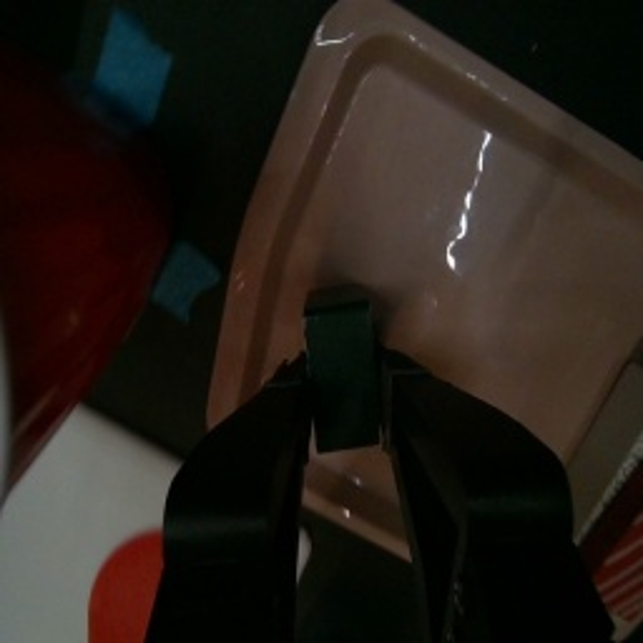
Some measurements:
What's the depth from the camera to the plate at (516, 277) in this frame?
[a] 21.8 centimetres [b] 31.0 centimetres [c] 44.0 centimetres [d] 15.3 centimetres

[d] 15.3 centimetres

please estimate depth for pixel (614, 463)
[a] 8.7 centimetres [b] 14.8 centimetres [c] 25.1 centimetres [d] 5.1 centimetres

[b] 14.8 centimetres

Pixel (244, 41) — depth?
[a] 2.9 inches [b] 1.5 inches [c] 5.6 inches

[c] 5.6 inches

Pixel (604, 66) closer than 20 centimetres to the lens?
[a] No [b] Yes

[b] Yes

